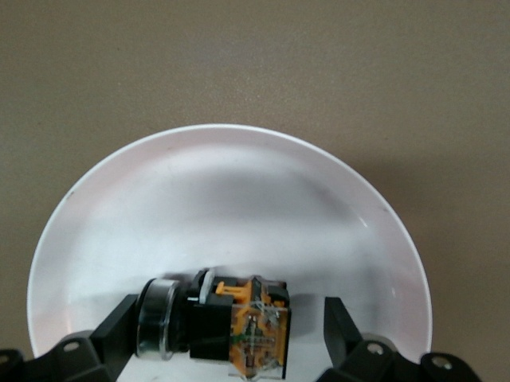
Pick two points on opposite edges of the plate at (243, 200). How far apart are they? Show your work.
Physical size ~ 16.6 cm
Opposite edges: (44, 230), (422, 268)
Apparent size = sqrt((422 - 44)**2 + (268 - 230)**2) = 380 px
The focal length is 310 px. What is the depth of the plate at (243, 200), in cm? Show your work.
Depth = focal length * physical size / apparent size = 310 * 16.6 / 380 = 13.5 cm
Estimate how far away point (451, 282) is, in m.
0.150
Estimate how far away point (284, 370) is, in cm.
13.3
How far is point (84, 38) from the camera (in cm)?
14.6
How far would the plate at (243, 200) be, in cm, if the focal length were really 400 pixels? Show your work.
Depth = focal length * physical size / apparent size = 400 * 16.6 / 380 = 17.5 cm
